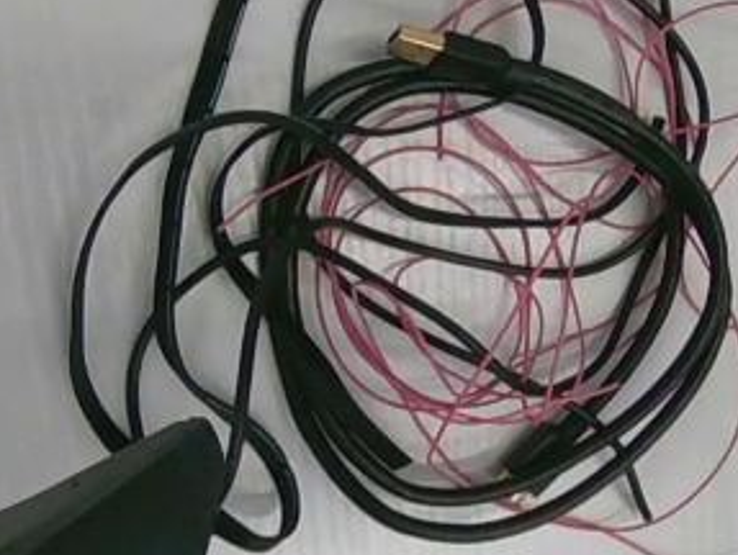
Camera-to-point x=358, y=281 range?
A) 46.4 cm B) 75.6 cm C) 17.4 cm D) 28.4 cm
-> D)
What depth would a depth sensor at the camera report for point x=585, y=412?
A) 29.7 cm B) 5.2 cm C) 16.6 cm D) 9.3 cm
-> A)
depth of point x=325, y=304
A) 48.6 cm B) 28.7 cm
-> B)
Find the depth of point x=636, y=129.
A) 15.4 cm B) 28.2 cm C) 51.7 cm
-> B)
